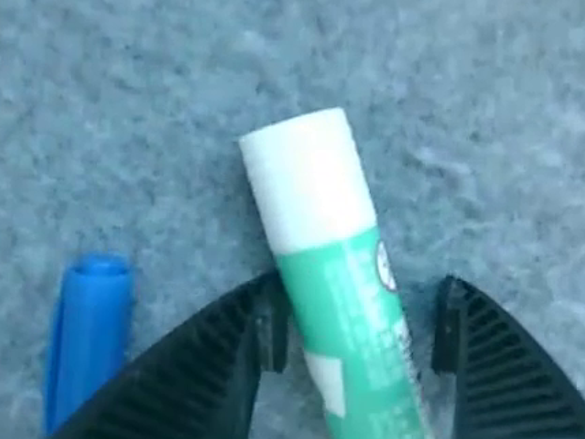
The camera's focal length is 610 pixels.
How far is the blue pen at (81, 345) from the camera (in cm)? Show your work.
Actual size ≈ 1.5 cm
Endpoints: (49, 340), (124, 352)
Size in pixels = √((124 - 49)² + (352 - 340)²) = 76 px
Depth = focal length × actual size / size in pixels = 610 × 1.5 / 76 = 12.0 cm
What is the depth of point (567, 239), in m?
0.127
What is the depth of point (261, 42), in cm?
12.6
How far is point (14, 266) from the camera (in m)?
0.129
